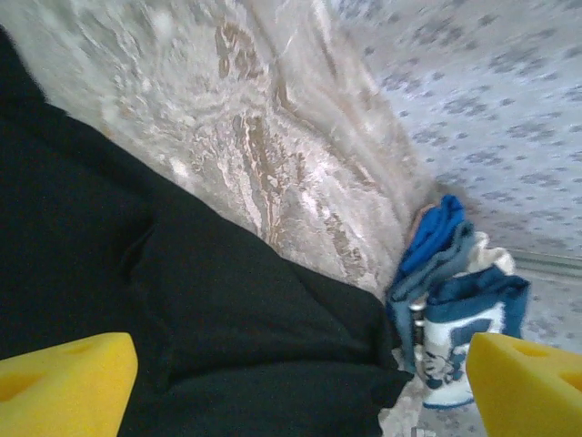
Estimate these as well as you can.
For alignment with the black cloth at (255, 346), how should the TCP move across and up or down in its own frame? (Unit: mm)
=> 41 millimeters left, then 185 millimeters down.
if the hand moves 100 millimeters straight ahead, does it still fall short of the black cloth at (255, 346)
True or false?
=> True.
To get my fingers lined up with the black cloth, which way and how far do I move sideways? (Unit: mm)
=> 41 millimeters left.
